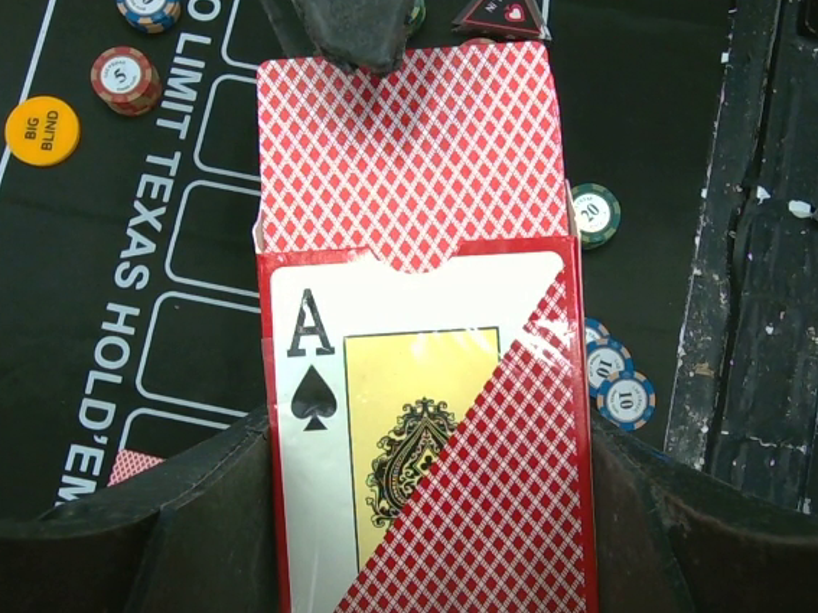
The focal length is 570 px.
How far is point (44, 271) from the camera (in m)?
0.374
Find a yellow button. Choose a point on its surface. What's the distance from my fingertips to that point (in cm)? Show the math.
Where the fingertips would meet: pixel (433, 409), depth ≈ 14.9 cm
Yellow button: pixel (42, 127), depth ≈ 38.2 cm
Forward = object depth - fingertip depth = 38.2 - 14.9 = 23.3 cm
Right of the fingertips ≈ -27.1 cm
Down from the fingertips ≈ -16.4 cm
Straight-line distance = √(forward² + right² + down²) = √(23.3² + (-27.1)² + (-16.4)²) = 39.3 cm
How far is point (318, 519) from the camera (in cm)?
7.1
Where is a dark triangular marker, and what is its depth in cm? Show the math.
Location: (498, 12)
Opposite edges: (460, 14), (540, 14)
Size in pixels = 540 - 460 = 80 px
Real size ≈ 5.6 cm
Distance from the camera = focal length × real size / size in pixels = 570 × 5.6 / 80 = 39.9 cm
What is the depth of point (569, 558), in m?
0.035
